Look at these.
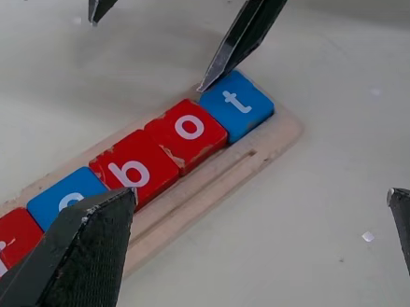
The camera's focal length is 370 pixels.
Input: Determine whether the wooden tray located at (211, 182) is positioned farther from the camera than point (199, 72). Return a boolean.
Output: False
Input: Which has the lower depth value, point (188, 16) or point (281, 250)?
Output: Point (281, 250)
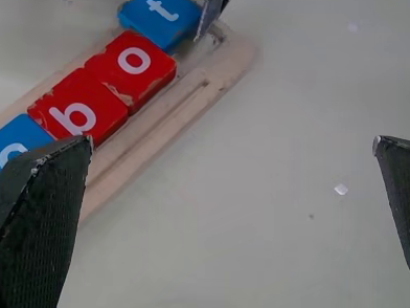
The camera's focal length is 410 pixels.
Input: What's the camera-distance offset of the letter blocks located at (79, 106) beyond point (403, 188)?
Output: 8.4 cm
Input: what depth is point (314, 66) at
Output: 21.0 cm
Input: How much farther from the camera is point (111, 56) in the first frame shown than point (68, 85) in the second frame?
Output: 4.8 cm
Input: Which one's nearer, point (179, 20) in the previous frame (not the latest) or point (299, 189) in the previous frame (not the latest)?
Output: Point (299, 189) in the previous frame (not the latest)
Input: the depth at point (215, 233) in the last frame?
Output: 17.1 cm
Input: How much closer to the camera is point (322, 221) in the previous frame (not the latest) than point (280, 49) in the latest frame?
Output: 3.6 cm
